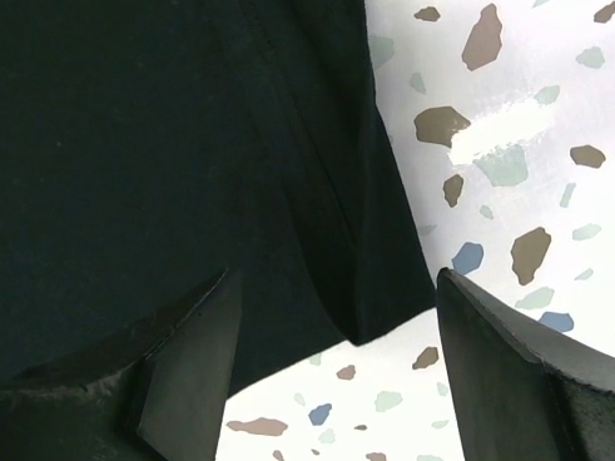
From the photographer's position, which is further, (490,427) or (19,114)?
(19,114)

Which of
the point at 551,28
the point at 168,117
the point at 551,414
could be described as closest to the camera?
the point at 551,414

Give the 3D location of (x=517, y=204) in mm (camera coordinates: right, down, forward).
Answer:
(85, -10, 193)

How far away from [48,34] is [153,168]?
0.063 m

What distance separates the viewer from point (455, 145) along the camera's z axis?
18.8 cm

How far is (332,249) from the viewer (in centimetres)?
21.1

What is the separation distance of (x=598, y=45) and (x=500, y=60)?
35 mm

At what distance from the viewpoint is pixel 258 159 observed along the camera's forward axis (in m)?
0.201

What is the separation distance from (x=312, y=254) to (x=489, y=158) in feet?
0.273

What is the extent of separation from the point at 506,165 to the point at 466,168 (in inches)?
0.61

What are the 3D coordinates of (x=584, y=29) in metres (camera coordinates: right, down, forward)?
(0.098, -0.071, 0.166)

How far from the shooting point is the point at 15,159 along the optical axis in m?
0.216

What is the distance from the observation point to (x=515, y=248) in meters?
0.200

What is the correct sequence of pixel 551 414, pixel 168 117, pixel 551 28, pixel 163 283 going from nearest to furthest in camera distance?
pixel 551 414
pixel 551 28
pixel 168 117
pixel 163 283

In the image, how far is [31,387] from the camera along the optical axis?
0.061 metres

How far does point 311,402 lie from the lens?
0.803ft

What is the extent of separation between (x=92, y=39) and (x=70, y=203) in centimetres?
7.1

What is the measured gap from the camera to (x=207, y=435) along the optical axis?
0.117 meters

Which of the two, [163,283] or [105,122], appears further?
[163,283]

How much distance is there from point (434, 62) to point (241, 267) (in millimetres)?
117

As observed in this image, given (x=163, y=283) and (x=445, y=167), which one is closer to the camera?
(x=445, y=167)

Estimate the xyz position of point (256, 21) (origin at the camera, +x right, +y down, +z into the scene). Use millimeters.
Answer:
(-19, -77, 181)

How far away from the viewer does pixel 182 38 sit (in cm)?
18.7
